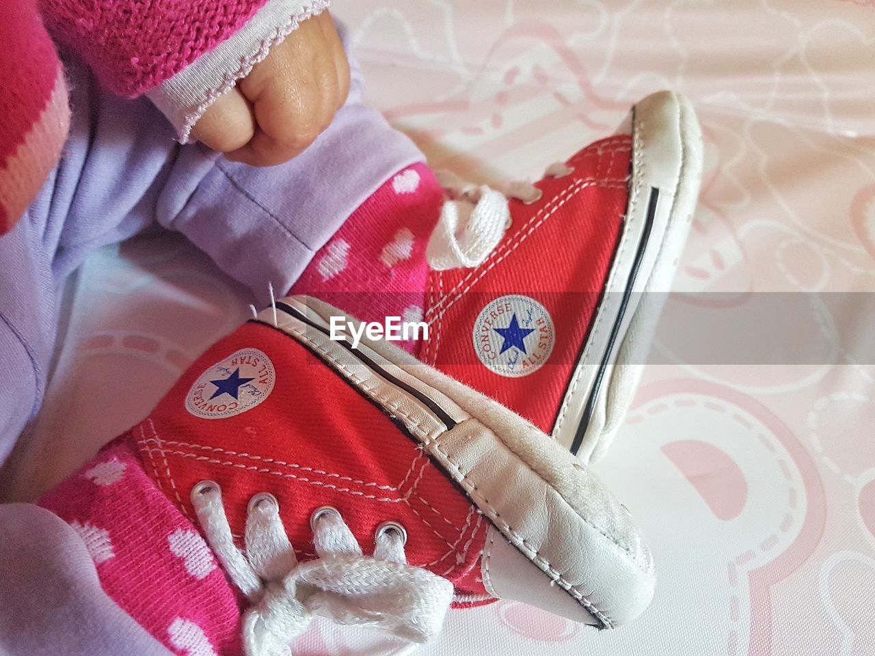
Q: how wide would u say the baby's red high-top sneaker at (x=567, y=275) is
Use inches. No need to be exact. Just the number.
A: 2
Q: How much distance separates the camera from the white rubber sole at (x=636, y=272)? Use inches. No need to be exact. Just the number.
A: 10
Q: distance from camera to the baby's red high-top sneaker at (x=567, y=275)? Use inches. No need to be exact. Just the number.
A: 10
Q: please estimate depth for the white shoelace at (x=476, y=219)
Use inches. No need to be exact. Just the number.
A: 10
